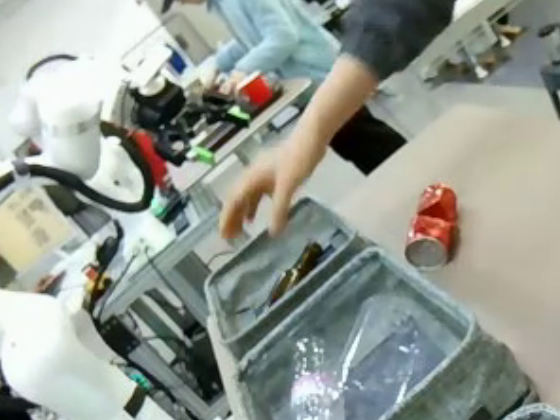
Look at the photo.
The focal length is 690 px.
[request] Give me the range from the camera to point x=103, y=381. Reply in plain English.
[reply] The depth is 98.6 cm.
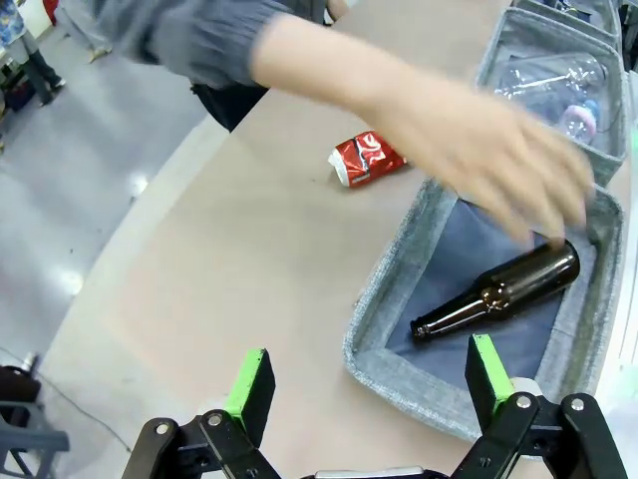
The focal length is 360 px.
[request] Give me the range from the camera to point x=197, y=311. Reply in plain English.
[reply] The depth is 41.0 cm.
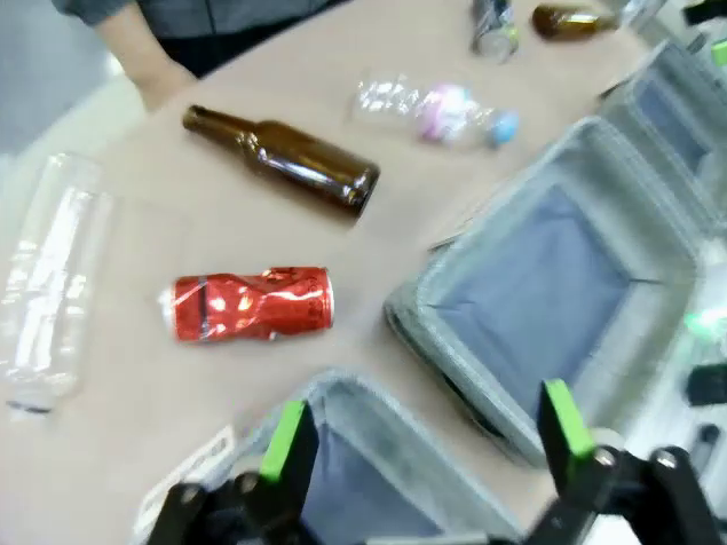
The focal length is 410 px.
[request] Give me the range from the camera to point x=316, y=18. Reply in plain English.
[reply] The depth is 43.7 cm.
